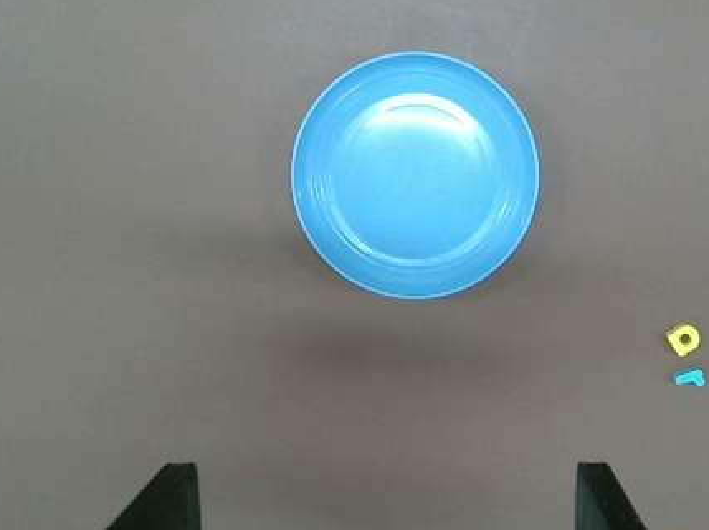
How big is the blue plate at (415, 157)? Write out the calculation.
Physical size ≈ 19.8 cm
Edge pixels: (414, 52), (414, 298)
Size in pixels = 298 − 52 = 246 px
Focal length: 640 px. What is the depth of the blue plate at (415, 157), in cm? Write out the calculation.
Depth = focal length × physical size / size in pixels = 640 × 19.8 / 246 = 51.5 cm
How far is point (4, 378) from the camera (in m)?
0.555
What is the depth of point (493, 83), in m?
0.501
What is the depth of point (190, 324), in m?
0.551
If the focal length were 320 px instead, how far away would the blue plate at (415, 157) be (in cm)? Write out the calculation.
Depth = focal length × physical size / size in pixels = 320 × 19.8 / 246 = 25.8 cm
